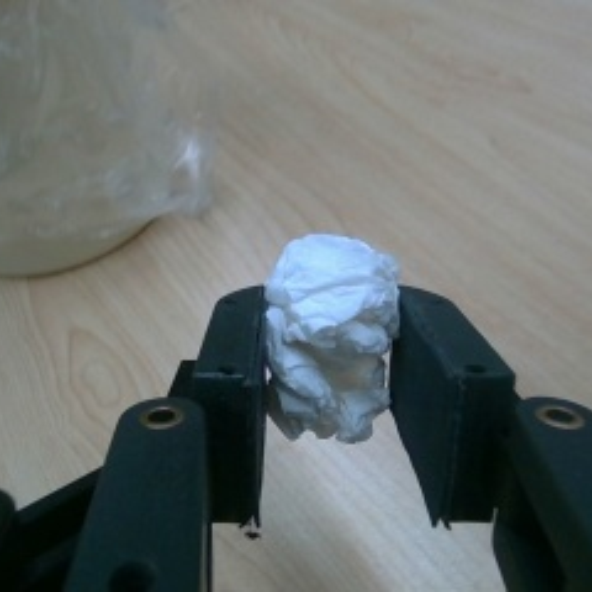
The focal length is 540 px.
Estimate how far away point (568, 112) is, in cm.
29.2
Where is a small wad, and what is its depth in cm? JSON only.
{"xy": [331, 336], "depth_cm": 9.0}
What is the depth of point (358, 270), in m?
0.096
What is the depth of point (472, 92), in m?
0.314
